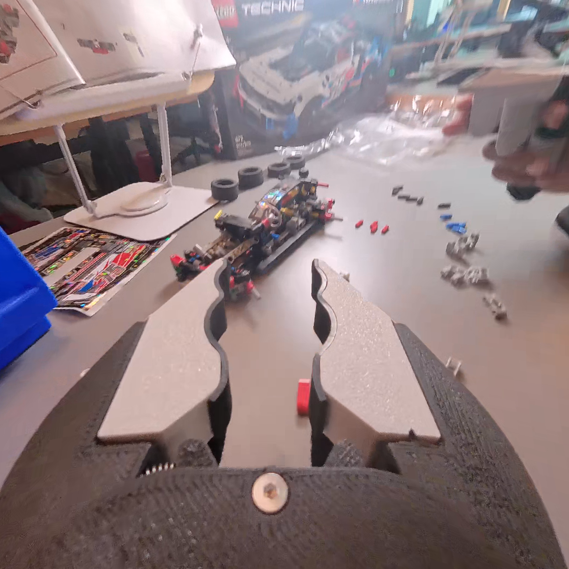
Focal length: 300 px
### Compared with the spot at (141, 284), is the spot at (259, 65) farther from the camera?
Yes.

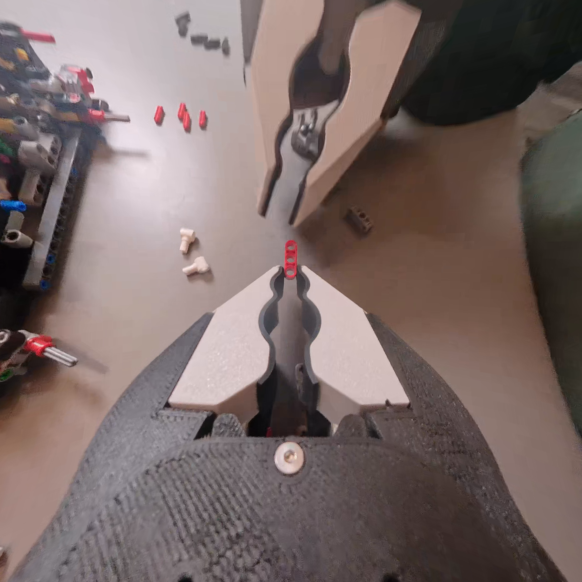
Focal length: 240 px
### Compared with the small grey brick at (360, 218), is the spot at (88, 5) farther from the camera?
Yes.

